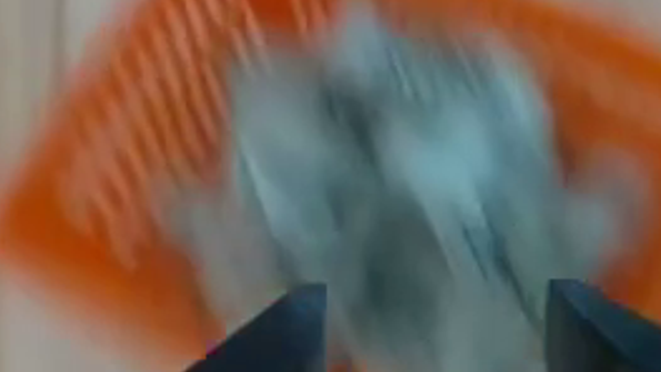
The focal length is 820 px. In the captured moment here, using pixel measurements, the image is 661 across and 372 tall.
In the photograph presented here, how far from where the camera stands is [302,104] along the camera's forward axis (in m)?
0.199

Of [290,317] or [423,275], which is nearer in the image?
[290,317]

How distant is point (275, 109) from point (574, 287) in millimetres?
113

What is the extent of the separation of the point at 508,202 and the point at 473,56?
0.037 metres

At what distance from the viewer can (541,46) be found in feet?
0.619

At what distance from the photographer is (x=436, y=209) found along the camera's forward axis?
18.1cm

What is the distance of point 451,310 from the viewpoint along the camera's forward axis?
7.57 inches

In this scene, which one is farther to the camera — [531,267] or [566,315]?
[531,267]

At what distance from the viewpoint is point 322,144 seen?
0.653ft

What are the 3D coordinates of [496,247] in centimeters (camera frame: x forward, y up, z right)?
(18.4, -1.4, 3.8)

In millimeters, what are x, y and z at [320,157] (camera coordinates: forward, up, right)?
(199, 7, -2)

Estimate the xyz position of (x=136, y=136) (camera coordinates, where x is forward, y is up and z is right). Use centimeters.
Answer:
(21.7, 1.3, -5.1)

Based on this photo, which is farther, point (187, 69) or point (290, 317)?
point (187, 69)

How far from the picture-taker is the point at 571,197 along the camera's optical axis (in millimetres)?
198

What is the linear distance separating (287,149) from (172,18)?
4.6 centimetres

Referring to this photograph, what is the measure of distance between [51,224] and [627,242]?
0.139m

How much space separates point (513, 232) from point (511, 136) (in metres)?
0.022

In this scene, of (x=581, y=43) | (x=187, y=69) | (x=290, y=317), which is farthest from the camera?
(x=187, y=69)

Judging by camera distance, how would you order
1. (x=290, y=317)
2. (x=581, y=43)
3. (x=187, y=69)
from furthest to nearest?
(x=187, y=69)
(x=581, y=43)
(x=290, y=317)

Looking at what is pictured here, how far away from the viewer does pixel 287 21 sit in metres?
0.218

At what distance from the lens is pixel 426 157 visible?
0.188 m

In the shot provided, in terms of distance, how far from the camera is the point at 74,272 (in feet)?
0.664

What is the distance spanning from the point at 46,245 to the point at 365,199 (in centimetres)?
7.6
